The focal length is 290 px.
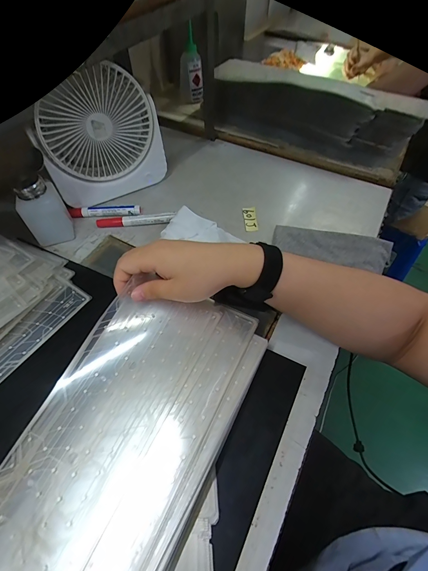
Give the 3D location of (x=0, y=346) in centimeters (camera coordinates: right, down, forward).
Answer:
(-25.1, 7.1, 33.7)

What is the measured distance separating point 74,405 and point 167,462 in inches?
4.27

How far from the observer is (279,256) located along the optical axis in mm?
309

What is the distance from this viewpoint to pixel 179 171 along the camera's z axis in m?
0.564

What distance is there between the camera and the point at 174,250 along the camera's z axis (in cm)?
29.4

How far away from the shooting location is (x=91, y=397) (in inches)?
11.33

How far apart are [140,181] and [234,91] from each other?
0.308 metres

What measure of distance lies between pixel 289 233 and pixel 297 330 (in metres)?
0.165

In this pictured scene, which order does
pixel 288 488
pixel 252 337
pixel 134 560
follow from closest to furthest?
1. pixel 134 560
2. pixel 288 488
3. pixel 252 337

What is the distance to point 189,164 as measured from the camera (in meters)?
0.578

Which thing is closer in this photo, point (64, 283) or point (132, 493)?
point (132, 493)

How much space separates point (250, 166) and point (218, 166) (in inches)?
2.50

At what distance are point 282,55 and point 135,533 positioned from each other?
116.4 centimetres

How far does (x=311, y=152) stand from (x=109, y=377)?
57.9cm

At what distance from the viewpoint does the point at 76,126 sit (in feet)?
1.366

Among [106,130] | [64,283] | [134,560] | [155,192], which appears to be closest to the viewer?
[134,560]

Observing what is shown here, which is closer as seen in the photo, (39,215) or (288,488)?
(288,488)

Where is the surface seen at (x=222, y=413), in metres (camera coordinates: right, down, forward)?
(0.009, 0.127, 0.284)

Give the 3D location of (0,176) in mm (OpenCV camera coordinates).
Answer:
(-408, -209, 547)

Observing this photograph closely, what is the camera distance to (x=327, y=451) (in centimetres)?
52.6

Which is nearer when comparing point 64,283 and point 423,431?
point 64,283

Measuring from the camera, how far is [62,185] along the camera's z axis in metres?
0.466

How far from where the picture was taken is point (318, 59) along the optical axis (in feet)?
3.037
